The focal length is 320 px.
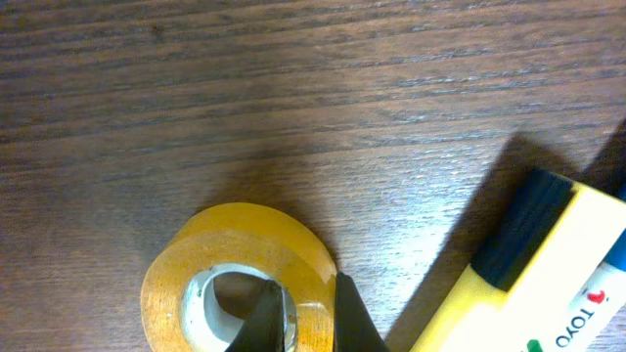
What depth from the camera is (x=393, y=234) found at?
96 mm

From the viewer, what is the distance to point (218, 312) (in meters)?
0.10

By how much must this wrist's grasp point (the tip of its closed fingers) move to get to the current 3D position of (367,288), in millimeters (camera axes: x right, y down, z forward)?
(19, 2, 7)

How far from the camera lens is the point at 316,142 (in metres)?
0.09

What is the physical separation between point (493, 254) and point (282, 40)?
0.08 meters

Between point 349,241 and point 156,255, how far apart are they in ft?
0.20

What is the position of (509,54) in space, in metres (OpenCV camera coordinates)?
(0.051, -0.031, 0.080)

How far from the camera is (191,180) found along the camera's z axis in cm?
9.2

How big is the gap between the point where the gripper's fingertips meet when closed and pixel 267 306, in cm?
2.6

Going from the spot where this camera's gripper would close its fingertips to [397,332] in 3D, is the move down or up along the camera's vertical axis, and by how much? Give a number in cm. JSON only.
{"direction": "down", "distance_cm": 1.9}

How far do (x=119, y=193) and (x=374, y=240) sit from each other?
77mm

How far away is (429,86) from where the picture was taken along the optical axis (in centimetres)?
8.3

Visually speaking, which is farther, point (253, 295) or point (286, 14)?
point (253, 295)

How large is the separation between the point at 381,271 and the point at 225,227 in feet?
0.17

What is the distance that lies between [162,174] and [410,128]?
71 millimetres

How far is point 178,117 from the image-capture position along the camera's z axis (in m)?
0.09

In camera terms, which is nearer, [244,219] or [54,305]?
[244,219]

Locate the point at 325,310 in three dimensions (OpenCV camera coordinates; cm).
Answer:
(0.4, 3.6, 8.3)

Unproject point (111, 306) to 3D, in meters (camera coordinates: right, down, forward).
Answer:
(-0.067, 0.045, 0.106)

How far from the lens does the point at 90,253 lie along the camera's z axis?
0.10 metres

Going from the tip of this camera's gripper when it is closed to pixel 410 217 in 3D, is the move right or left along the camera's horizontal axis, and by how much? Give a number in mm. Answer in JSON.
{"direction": "right", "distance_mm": 30}

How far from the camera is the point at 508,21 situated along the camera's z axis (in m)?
0.08

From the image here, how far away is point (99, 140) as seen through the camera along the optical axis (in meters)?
0.09

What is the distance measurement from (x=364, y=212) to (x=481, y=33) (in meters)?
0.06
